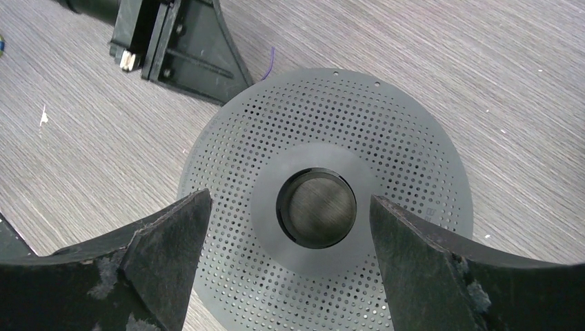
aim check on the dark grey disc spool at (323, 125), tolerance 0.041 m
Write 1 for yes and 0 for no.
1
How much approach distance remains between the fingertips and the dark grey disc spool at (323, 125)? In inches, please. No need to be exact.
It's 3 in.
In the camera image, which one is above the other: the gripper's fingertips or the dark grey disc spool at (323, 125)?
The dark grey disc spool at (323, 125) appears above the gripper's fingertips in the camera image.
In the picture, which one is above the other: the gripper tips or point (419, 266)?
In the picture, the gripper tips are above point (419, 266).
